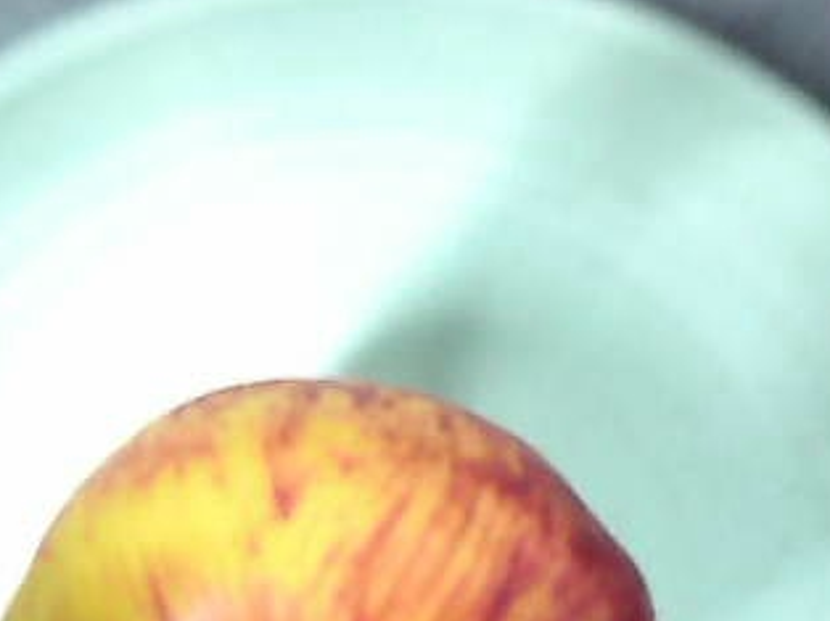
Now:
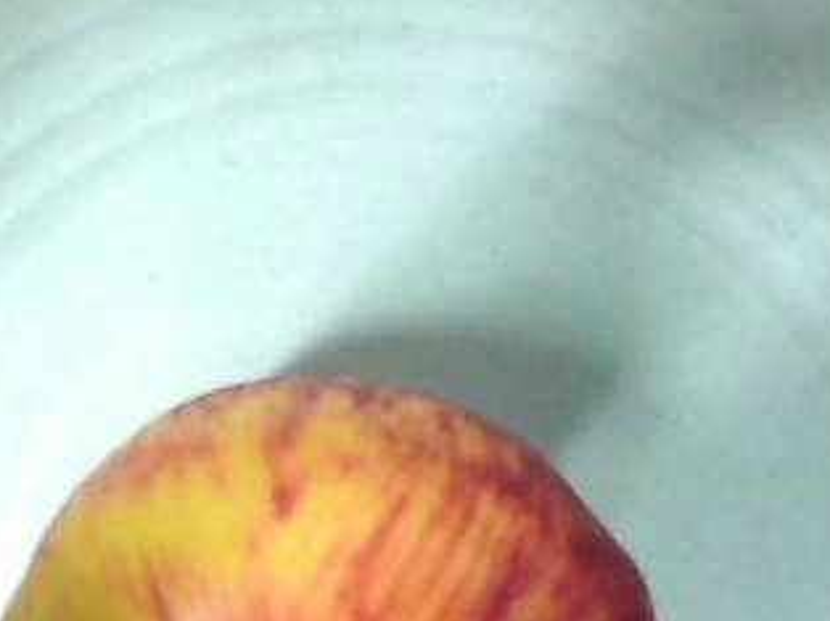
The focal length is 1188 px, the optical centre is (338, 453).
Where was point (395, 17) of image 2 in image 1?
[330, 111]
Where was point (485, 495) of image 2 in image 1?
moved
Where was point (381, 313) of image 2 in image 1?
[337, 354]
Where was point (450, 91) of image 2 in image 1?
[380, 168]
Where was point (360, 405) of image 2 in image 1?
moved
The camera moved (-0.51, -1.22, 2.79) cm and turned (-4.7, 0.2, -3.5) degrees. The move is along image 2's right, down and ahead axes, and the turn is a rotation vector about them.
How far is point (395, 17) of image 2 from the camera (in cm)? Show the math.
Same point in image 1: (330, 111)
Lens distortion: small
Corrected for the turn = (330, 111) rotated by (4.7, -0.2, 3.5) degrees = (350, 3)
Shift in x = 350 - 395 = -45 px
Pixels from centre = 350 - 338 = 12 px
Depth = (focal length · move right - pixels from centre · move ahead) / shift = (1188 · (-0.51) - 12 · 2.79) / (-45) = (-605.88 - 33.48) / (-45) = -639.36 / (-45) = 14.2 cm
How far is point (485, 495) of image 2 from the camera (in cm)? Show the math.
Same point in image 1: it moved, so can't triangulate
Depth ≈ 10.1 cm
